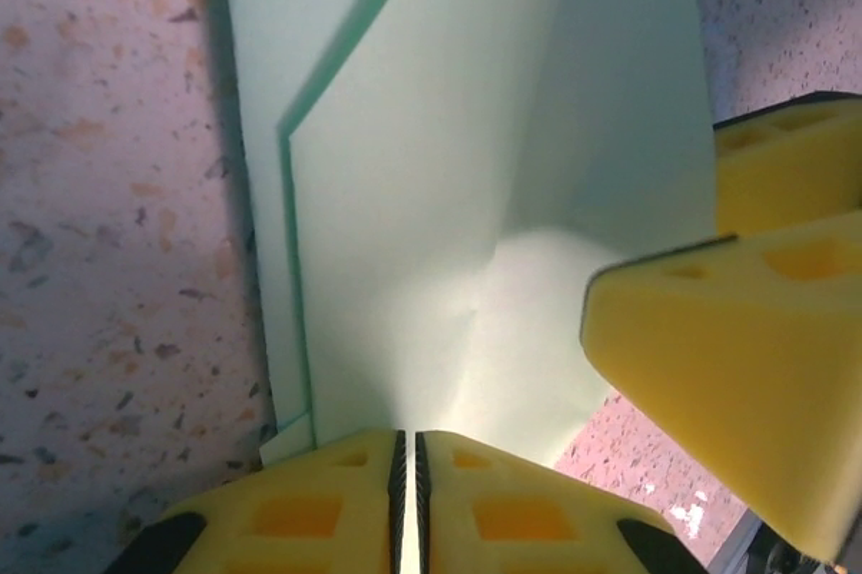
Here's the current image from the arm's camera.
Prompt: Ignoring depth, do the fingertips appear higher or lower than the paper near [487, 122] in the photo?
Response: Lower.

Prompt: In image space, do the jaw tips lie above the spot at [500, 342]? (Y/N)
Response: N.

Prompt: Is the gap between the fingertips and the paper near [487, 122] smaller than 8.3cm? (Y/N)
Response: Y.

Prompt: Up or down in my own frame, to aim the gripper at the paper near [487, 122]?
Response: Up.

